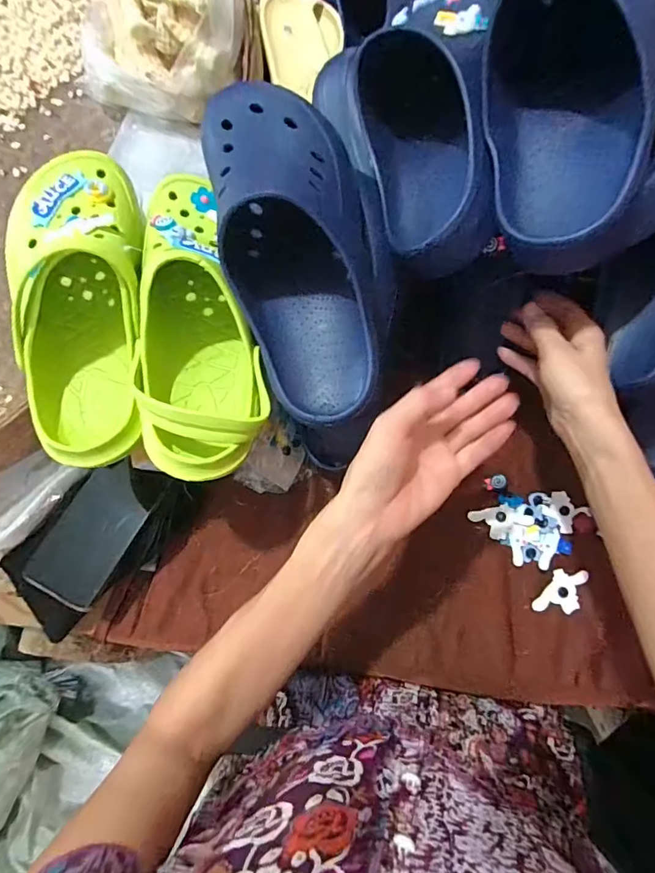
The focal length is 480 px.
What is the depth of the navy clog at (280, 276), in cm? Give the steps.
Edges: (264, 82), (323, 427)
Real span ≈ 26.4 cm
Span in pixels = √((323 - 264)² + (427 - 82)²) = 350 px
Depth = focal length · real span / span in pixels = 480 · 26.4 / 350 = 36.2 cm
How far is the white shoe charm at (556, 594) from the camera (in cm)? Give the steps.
Edges: (531, 608), (588, 574)
Real span ≈ 6.7 cm
Span in pixels = √((588 - 531)² + (608 - 574)²) = 66 px
Depth = focal length · real span / span in pixels = 480 · 6.7 / 66 = 48.7 cm
